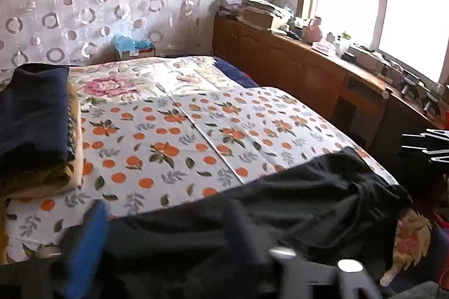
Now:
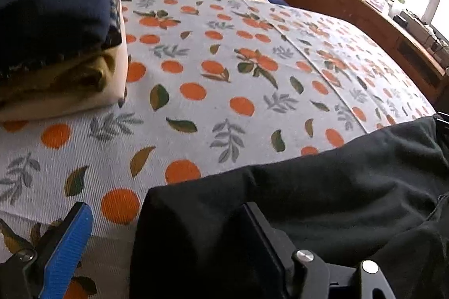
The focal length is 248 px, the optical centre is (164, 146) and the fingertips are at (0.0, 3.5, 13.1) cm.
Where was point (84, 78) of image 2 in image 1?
[60, 176]
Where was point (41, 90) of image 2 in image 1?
[39, 183]
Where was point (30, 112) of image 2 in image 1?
[33, 193]
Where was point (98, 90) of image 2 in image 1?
[67, 182]
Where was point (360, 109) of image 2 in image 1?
[244, 168]
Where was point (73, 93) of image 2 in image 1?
[54, 184]
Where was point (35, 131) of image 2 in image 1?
[37, 203]
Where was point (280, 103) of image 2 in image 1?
[172, 177]
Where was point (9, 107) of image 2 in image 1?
[20, 191]
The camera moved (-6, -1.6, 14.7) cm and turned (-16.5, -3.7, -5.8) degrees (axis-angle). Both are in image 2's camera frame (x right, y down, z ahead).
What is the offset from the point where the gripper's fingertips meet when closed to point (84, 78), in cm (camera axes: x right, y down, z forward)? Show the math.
Match in image 1: (60, 176)
Lens distortion: too large to triangulate
Estimated depth ~ 14.2 cm
Right of the camera ~ -4.9 cm
Down from the camera ~ -4.1 cm
Offset = (right, down, depth) - fingertips = (-4.9, -4.1, 14.2) - (0.0, 3.5, 13.1) = (-4.9, -7.6, 1.1) cm
Between the fingers? no
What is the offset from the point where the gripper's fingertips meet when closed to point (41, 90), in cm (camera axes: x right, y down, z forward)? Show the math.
Match in image 1: (39, 183)
Lens distortion: too large to triangulate
Estimated depth ~ 14.1 cm
Right of the camera ~ -7.8 cm
Down from the camera ~ -3.5 cm
Offset = (right, down, depth) - fingertips = (-7.8, -3.5, 14.1) - (0.0, 3.5, 13.1) = (-7.8, -7.0, 1.0) cm
Between the fingers? no
